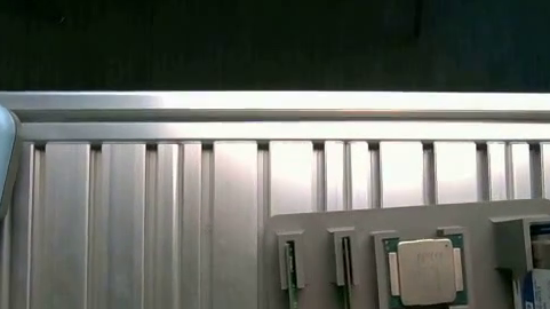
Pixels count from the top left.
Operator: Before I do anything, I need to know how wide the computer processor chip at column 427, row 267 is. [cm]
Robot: 3.7 cm.
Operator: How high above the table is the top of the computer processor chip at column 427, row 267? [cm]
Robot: 1.9 cm.
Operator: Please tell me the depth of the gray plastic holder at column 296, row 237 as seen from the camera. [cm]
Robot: 29.3 cm.
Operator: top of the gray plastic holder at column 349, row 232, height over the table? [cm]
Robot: 2.8 cm.
